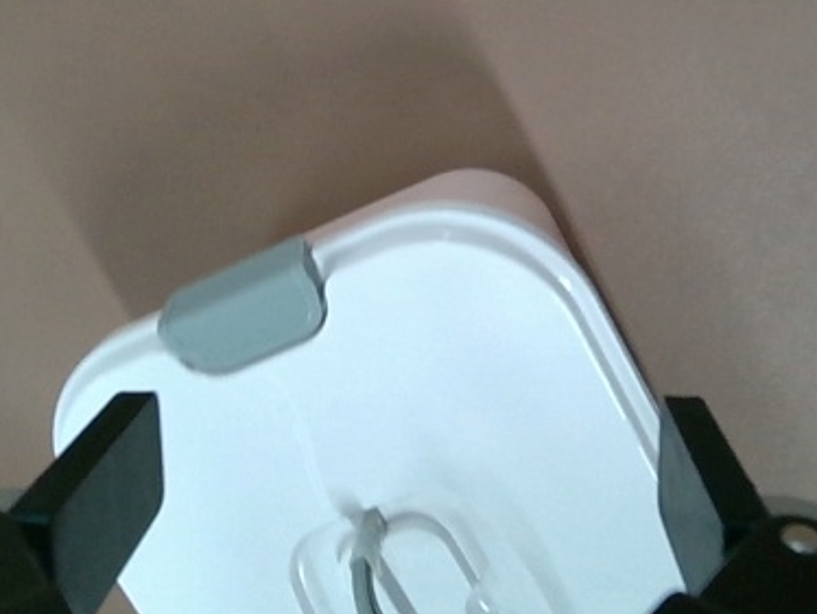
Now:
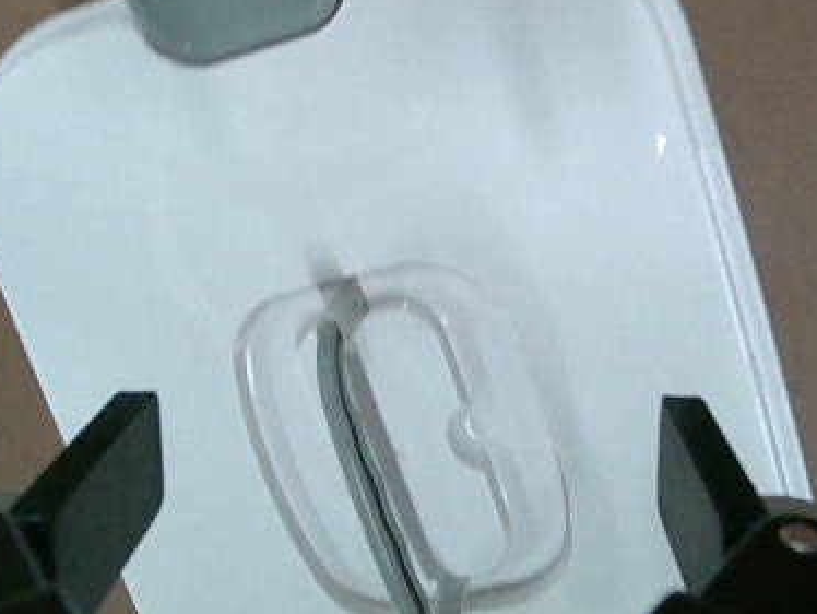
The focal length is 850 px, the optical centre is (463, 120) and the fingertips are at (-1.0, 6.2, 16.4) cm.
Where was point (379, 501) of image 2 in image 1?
out of view
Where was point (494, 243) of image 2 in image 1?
[476, 470]
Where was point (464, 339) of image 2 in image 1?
[466, 538]
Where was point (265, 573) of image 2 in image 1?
out of view
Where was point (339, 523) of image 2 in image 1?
out of view
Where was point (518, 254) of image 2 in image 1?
[496, 476]
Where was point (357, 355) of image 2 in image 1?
[384, 562]
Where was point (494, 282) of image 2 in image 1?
[481, 498]
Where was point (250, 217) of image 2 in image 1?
[285, 475]
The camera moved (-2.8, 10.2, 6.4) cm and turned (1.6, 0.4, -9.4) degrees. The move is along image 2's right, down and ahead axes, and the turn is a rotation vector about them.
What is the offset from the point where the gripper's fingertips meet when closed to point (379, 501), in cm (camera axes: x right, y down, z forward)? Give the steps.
In image 1: out of view, so can't triangulate
Depth: about 25.9 cm
Right of the camera = (x - centre x) * depth / focal length = (379 - 463) * 25.9 / 850 = -2.6 cm
Down from the camera = (y - centre y) * depth / focal length = (501 - 120) * 25.9 / 850 = 11.6 cm
From the fingertips = (right, down, depth) - fingertips = (-2.6, 11.6, 25.9) - (-1.0, 6.2, 16.4) = (-1.6, 5.4, 9.5) cm
Would the fingertips close on that exact spot? no
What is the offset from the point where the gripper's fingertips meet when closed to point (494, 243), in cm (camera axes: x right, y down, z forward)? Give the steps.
In image 1: (476, 470)
Lens distortion: small
Corrected for the turn = (476, 470) rotated by (-1.6, -0.4, 9.4) degrees = (410, 495)
Shift in y = 495 - 243 = 252 px
Pixels from centre = 495 - 120 = 375 px
Depth = (focal length * move down - pixels from centre * move ahead) / shift = (850 * 10.2 - 375 * 6.4) / 252 = (8670 - 2400) / 252 = 6270 / 252 = 24.9 cm
Right of the camera = (x - centre x) * depth / focal length = (494 - 463) * 24.9 / 850 = 0.9 cm
Down from the camera = (y - centre y) * depth / focal length = (243 - 120) * 24.9 / 850 = 3.6 cm
From the fingertips = (right, down, depth) - fingertips = (0.9, 3.6, 24.9) - (-1.0, 6.2, 16.4) = (1.9, -2.6, 8.5) cm
Would the fingertips close on that exact spot? no
